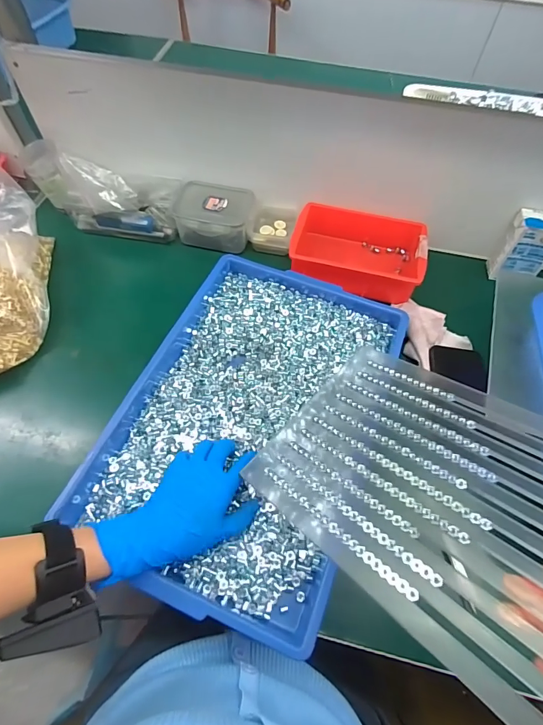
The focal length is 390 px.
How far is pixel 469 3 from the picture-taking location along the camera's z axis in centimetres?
148.1

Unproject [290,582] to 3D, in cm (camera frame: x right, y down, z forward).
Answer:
(2.0, 22.7, 39.9)

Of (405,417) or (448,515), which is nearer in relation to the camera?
(448,515)

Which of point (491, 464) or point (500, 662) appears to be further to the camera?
point (491, 464)

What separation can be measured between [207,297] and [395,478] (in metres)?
0.36

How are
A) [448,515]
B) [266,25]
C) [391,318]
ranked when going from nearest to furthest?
[448,515]
[391,318]
[266,25]

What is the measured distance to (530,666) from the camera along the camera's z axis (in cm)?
24.0

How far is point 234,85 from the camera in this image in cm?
79.3

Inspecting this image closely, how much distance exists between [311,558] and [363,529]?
0.12 meters

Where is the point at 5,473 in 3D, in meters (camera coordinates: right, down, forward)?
(-0.314, 0.131, 0.454)

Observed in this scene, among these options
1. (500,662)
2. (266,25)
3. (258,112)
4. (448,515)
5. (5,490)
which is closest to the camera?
(500,662)

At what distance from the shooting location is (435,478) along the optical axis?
33.3 cm

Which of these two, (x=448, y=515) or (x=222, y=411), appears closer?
(x=448, y=515)

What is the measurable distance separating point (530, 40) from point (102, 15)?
5.467ft

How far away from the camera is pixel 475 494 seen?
1.027 ft

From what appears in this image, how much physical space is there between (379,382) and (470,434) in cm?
10.6

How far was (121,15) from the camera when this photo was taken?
5.163ft

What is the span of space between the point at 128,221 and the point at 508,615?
2.210 feet

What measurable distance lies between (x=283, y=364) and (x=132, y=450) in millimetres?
219

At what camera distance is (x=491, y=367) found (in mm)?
433

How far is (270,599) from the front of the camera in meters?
0.39

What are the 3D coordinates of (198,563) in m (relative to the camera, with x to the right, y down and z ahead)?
(-0.076, 0.209, 0.402)

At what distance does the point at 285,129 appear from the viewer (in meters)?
0.86
